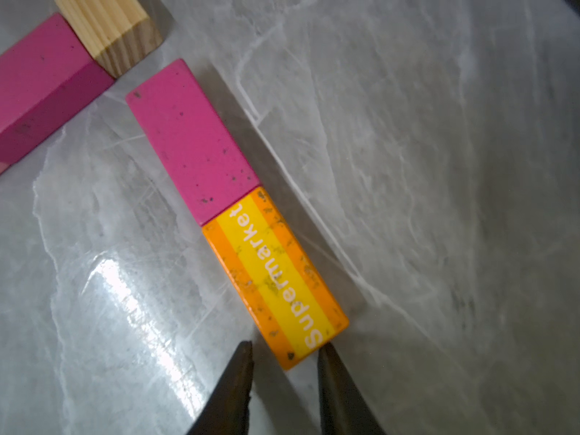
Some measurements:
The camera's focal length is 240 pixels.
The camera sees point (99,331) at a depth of 10 centimeters.
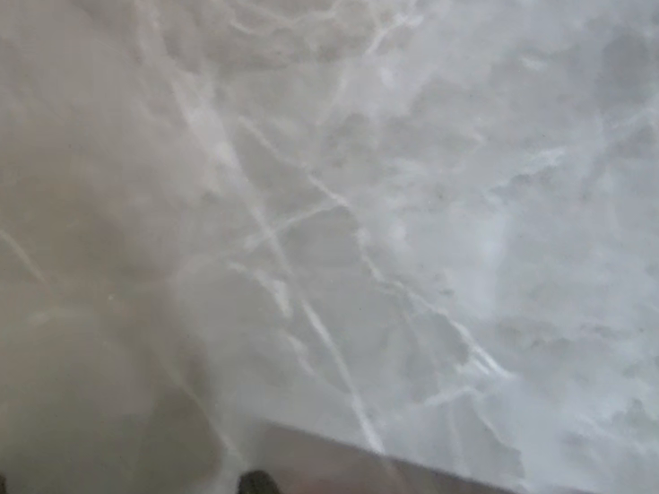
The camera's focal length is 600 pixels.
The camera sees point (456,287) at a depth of 13 centimeters.
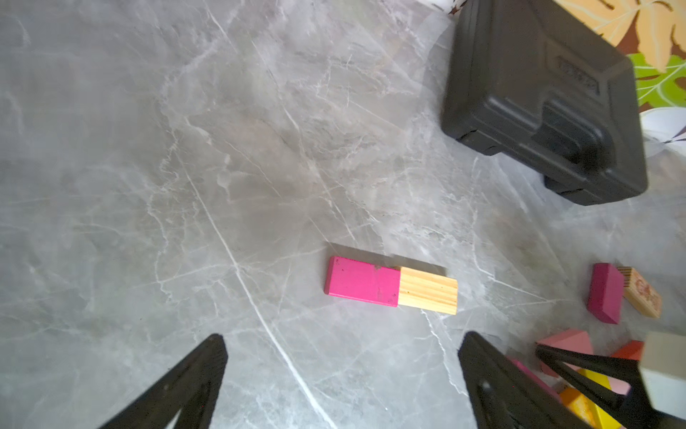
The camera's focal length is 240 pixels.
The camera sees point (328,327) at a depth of 19 centimeters.
